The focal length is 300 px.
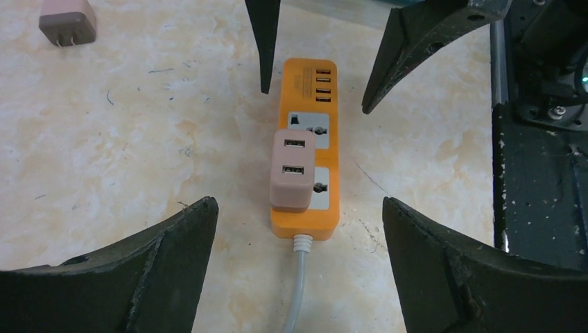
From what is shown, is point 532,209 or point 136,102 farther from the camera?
point 136,102

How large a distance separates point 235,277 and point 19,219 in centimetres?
17.5

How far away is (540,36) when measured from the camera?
29.5cm

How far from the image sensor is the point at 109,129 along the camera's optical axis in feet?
0.879

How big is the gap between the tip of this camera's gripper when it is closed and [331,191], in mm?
73

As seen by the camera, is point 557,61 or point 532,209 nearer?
point 532,209

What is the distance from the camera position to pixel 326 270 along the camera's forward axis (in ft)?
0.732

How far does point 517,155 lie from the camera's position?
0.273m

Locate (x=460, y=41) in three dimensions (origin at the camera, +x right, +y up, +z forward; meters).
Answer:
(0.184, 0.142, 0.339)

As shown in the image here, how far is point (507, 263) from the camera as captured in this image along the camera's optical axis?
0.072m

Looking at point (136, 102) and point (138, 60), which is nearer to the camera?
point (136, 102)

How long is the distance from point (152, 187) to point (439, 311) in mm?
227

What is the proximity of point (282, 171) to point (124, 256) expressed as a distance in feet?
0.346

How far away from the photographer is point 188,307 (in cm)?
11.1

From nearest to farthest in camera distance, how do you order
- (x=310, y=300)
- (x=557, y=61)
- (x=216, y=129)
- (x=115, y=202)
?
(x=310, y=300) < (x=115, y=202) < (x=216, y=129) < (x=557, y=61)

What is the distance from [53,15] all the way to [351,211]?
34.1 cm

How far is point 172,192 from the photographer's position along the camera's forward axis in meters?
0.244

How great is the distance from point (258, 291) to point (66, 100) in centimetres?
25.3

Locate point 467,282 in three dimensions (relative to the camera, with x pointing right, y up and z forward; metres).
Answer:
(0.042, -0.029, 0.075)

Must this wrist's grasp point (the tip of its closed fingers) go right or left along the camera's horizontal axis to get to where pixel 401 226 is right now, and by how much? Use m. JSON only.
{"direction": "right", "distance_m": 0.041}

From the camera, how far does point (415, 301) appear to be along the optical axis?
0.107m

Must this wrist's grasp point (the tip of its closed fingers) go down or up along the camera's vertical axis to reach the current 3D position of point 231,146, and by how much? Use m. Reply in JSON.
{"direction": "up", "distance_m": 0.037}

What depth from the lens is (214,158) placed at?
0.260m

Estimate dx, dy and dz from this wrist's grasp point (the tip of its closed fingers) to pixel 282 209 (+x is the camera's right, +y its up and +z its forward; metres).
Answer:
(-0.011, -0.010, 0.054)

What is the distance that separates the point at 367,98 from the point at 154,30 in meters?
0.251

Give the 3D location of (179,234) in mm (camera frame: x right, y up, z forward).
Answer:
(-41, -23, 103)

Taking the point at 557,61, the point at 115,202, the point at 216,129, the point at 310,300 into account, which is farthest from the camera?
the point at 557,61
